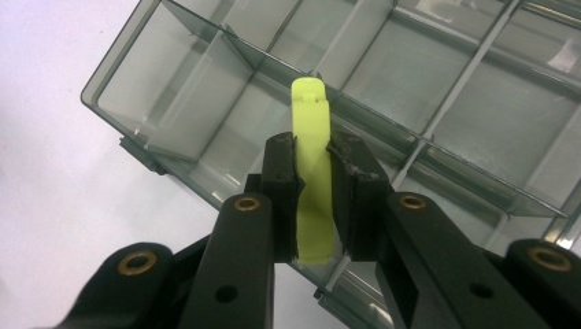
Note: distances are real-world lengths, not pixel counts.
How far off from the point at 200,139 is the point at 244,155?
1.01 inches

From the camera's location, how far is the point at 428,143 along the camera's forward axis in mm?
104

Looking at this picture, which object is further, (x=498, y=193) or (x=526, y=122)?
(x=526, y=122)

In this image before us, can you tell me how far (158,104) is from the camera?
186mm

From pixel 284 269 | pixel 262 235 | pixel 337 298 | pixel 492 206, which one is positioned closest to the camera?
pixel 262 235

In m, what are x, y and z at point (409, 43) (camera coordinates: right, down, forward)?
(0.061, -0.062, 0.152)

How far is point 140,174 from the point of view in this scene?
0.181m

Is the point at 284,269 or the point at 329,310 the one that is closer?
the point at 329,310

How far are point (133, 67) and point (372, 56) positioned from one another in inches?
5.15

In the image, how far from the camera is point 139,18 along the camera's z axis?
0.158 metres

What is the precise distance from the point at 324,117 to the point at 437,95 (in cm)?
8.0

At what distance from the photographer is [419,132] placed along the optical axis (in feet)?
0.472

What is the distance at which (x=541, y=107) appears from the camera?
13.2cm

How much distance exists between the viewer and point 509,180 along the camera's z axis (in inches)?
5.18

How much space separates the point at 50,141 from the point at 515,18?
285 mm

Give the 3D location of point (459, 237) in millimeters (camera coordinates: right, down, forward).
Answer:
(35, 15, 60)

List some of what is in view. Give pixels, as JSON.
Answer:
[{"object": "clear grey compartment box", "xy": [424, 103]}]

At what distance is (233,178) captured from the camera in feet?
0.544
